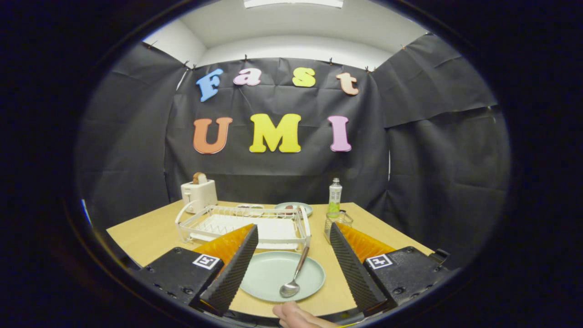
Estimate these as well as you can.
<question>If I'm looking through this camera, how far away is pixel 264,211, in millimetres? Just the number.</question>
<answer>578</answer>
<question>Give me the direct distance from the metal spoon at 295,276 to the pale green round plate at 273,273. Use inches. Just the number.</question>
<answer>2.1</answer>
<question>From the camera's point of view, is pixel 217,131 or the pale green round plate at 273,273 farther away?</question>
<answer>pixel 217,131</answer>
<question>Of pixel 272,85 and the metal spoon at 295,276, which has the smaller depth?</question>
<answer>metal spoon at 295,276</answer>
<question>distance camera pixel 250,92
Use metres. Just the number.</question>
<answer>0.905</answer>
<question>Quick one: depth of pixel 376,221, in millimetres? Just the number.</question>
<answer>546</answer>
